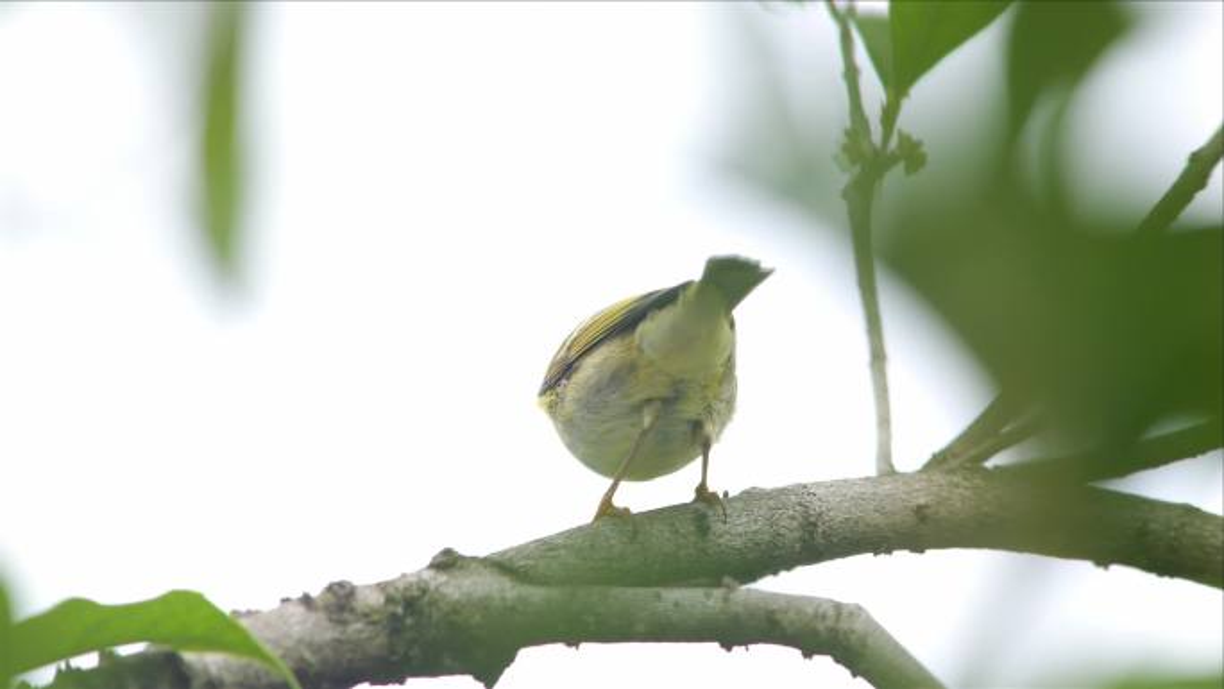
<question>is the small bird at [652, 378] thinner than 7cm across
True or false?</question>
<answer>True</answer>
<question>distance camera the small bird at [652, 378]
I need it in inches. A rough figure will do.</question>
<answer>The depth is 18in.</answer>
